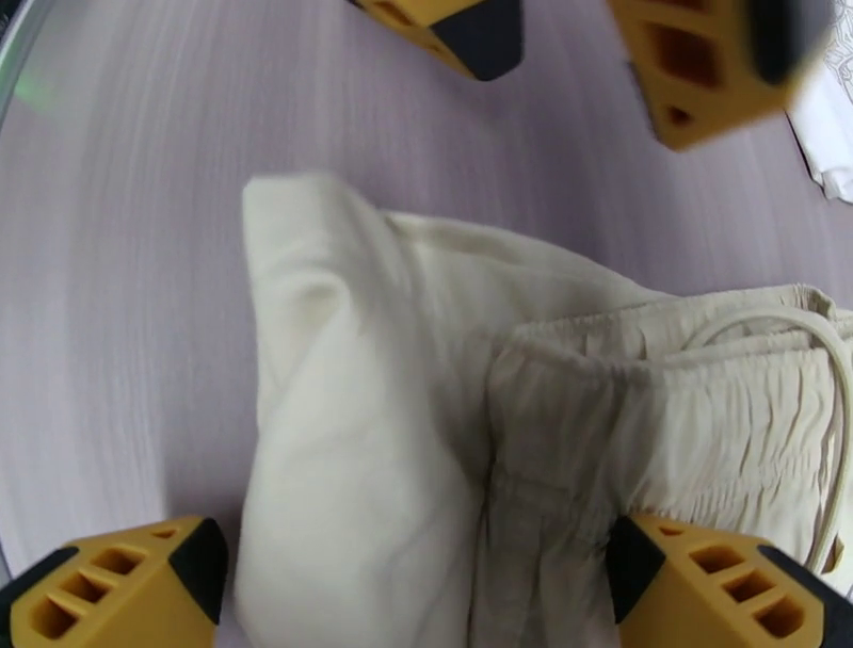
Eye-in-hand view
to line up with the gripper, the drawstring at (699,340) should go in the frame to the left.
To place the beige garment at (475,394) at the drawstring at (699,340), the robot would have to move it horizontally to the right in the image.
